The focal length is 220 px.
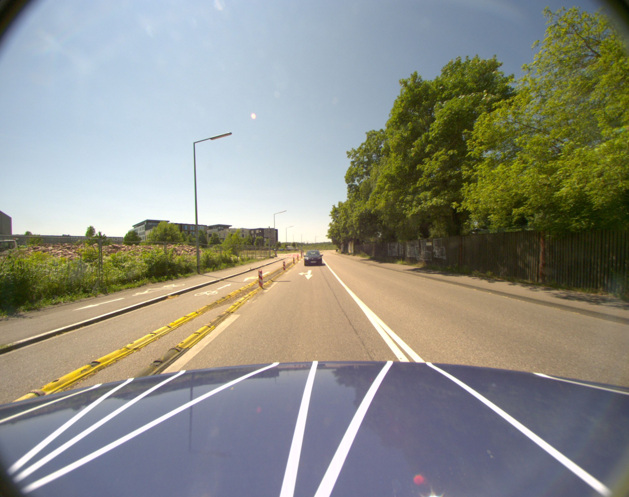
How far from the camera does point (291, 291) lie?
29.2 feet

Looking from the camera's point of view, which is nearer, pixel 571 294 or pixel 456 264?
pixel 571 294

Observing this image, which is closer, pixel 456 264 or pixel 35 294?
pixel 35 294

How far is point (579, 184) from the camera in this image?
5.62 meters

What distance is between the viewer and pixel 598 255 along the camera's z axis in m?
6.74

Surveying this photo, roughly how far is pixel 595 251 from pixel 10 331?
50.4ft

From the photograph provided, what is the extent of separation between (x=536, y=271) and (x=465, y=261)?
3.51 metres

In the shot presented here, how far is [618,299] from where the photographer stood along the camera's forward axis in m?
5.68

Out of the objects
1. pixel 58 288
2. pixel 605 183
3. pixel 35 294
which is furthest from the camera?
pixel 58 288

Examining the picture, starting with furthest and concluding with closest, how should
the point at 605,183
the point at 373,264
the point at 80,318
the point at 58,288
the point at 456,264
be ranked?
the point at 373,264 > the point at 456,264 > the point at 58,288 > the point at 80,318 > the point at 605,183

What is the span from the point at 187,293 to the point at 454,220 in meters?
15.2

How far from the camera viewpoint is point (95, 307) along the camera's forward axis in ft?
21.9

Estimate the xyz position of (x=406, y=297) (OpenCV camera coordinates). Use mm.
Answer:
(3145, 1595, 7616)

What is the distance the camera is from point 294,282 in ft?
36.8

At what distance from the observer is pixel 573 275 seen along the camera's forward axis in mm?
7338

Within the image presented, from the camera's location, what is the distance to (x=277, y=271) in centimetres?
1661

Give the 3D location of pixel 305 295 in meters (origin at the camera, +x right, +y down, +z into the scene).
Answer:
(-0.36, 1.62, 7.94)

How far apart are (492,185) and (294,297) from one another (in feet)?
27.4

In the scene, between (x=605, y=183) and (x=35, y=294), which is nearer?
(x=605, y=183)

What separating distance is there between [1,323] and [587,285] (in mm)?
16072

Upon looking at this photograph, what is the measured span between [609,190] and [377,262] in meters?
17.0

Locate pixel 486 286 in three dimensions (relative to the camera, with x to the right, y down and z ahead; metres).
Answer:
(6.87, 1.42, 8.89)

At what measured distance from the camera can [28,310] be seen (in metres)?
5.88
